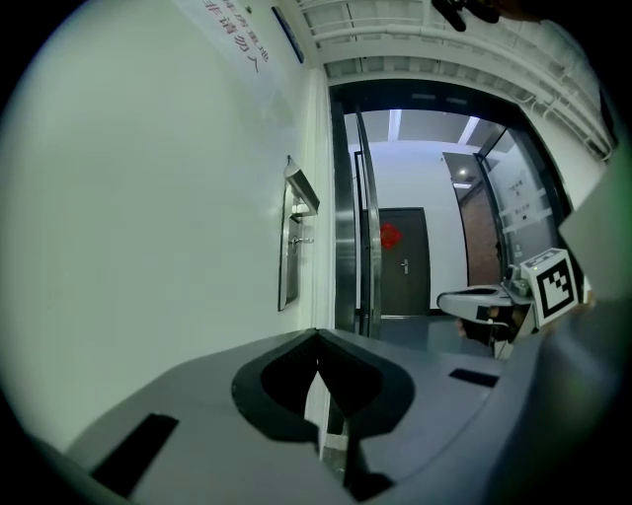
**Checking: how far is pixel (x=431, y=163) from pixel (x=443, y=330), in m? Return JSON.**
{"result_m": 3.8}

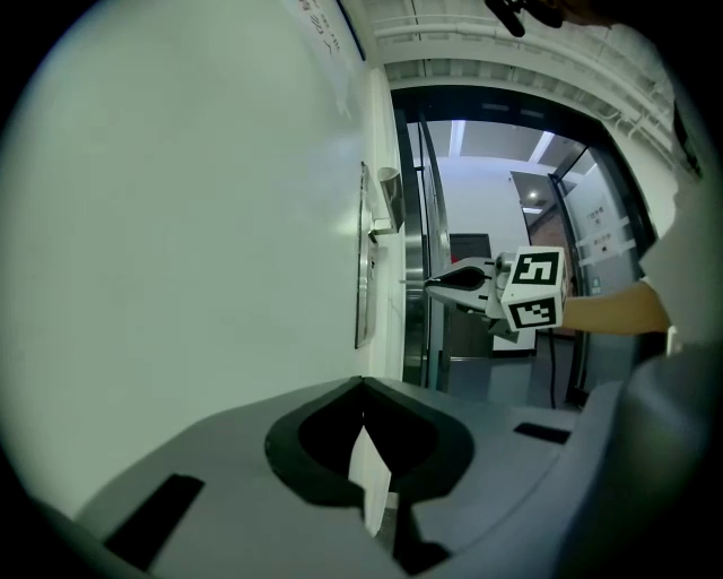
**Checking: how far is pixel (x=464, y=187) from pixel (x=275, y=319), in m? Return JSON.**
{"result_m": 4.4}

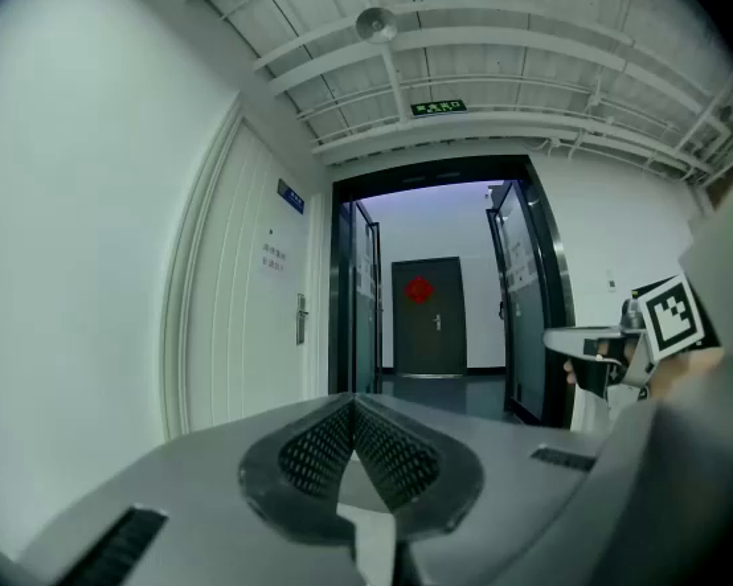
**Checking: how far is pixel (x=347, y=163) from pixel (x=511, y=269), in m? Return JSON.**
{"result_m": 2.1}

